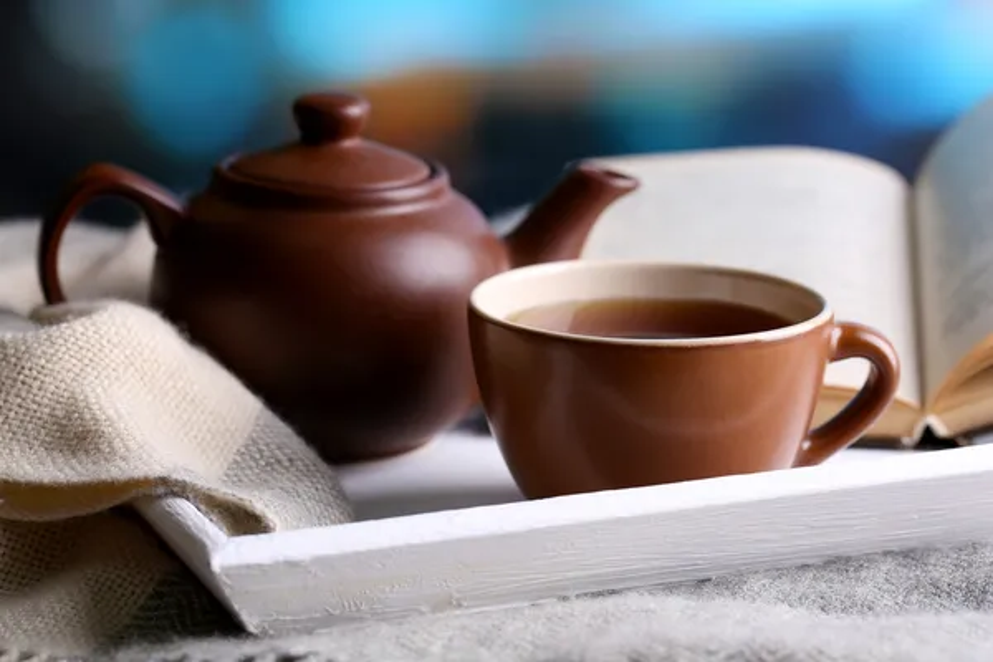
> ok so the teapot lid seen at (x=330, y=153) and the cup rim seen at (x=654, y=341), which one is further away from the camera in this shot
the teapot lid
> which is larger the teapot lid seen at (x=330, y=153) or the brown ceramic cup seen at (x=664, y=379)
the brown ceramic cup
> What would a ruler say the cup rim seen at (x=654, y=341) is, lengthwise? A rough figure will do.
about 103 millimetres
